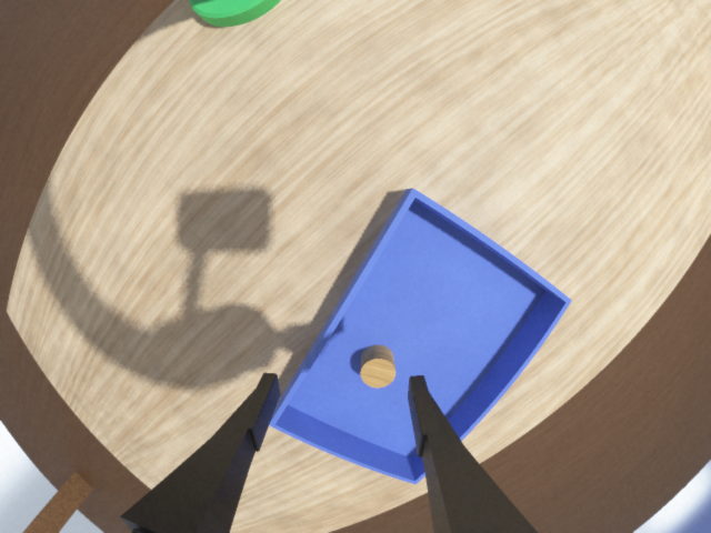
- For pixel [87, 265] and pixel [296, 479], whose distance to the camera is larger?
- Pixel [296, 479].
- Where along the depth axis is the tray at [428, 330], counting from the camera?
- 24.4 centimeters.
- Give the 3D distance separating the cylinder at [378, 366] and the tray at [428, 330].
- 5.0 centimeters.
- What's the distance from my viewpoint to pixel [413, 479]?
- 24.7 centimeters.
